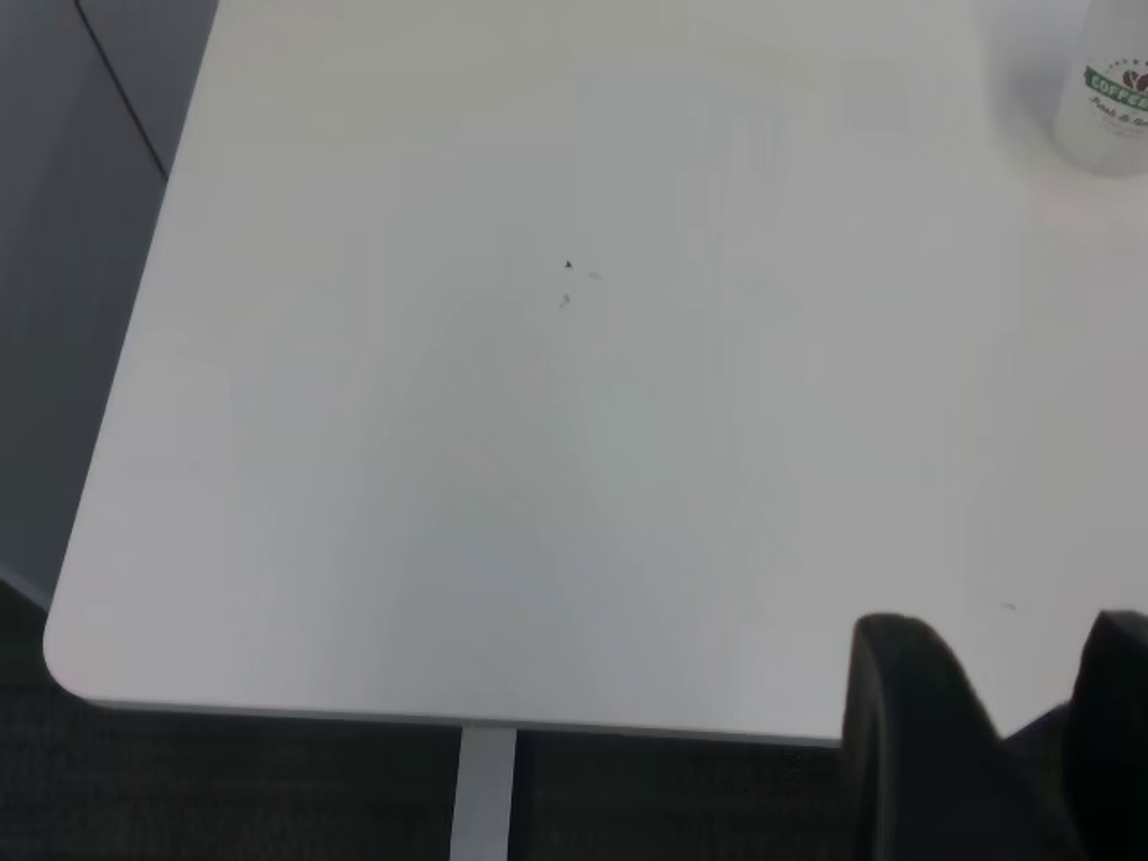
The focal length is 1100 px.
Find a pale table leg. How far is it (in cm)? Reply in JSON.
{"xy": [485, 788], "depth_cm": 115.6}
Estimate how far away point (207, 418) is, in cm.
52.6
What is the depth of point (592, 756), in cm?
118.5
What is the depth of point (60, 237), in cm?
95.4
